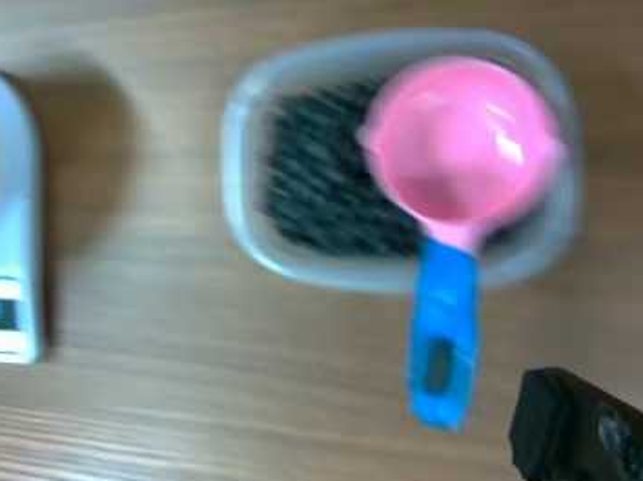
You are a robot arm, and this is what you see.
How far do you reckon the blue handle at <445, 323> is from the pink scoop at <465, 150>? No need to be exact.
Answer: 8 centimetres
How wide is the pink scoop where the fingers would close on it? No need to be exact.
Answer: 8 centimetres
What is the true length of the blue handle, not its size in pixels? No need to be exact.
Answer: 8 centimetres
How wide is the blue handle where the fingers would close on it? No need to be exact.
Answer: 3 centimetres
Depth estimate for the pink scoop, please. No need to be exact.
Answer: 27 centimetres
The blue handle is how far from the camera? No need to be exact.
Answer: 26 centimetres
